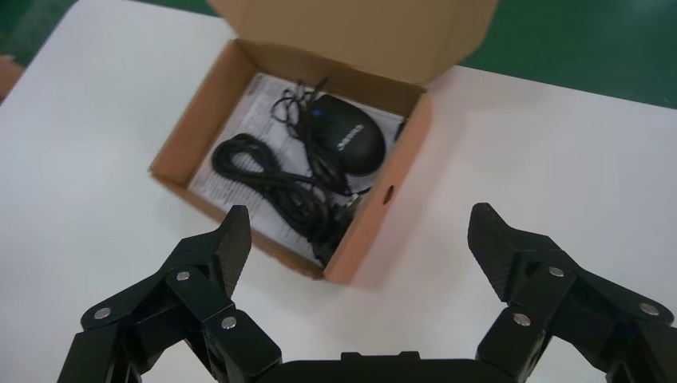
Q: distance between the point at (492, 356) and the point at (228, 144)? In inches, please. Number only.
14.0
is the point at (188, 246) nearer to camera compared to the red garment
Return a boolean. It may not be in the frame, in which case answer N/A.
N/A
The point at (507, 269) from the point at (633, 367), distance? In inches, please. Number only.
1.6
